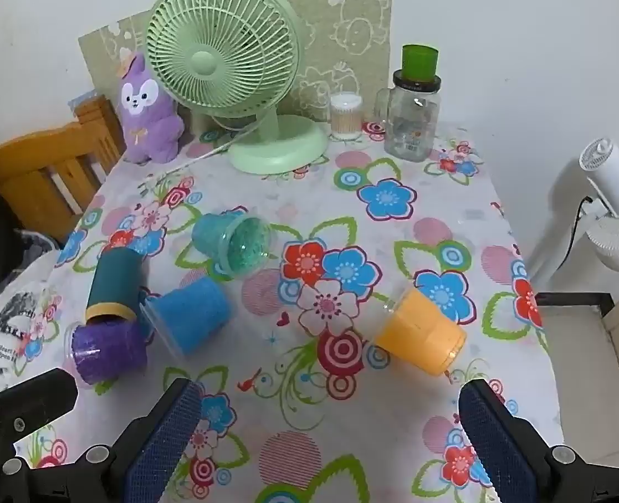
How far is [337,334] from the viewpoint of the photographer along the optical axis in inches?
13.76

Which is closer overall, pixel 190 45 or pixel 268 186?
pixel 190 45

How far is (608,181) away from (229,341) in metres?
0.70

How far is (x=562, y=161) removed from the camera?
0.63 metres

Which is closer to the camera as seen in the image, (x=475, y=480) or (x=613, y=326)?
(x=475, y=480)

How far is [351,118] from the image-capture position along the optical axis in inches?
21.91

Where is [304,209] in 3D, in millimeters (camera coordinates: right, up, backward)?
(-7, 59, -477)

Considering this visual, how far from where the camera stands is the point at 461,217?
446 mm

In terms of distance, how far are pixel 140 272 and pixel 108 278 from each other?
5.2cm

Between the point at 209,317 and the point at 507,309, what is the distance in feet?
1.10

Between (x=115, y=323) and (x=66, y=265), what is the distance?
0.796ft

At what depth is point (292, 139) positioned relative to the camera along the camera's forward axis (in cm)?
56.0

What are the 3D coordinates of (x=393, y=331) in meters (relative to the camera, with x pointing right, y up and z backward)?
(0.074, -0.070, -0.288)

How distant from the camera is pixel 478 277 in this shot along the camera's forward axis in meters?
0.38

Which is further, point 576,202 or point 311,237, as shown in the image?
point 576,202

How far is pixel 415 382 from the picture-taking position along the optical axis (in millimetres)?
306

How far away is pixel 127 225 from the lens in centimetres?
50.1
